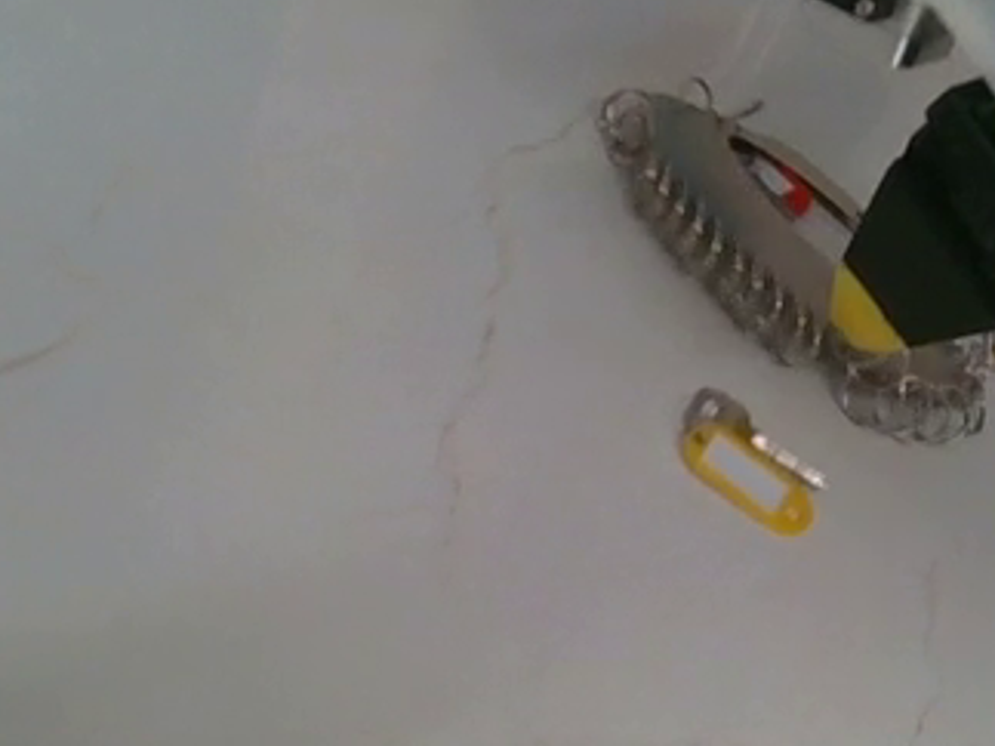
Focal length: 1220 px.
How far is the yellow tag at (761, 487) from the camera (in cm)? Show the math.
True size ≈ 4.9 cm
Endpoints: (690, 431), (808, 525)
Size in pixels = √((808 − 690)² + (525 − 431)²) = 151 px
Depth = focal length × true size ÷ size in pixels = 1220 × 4.9 ÷ 151 = 39.6 cm
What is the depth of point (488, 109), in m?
0.448
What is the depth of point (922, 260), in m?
0.368
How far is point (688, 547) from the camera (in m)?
0.366
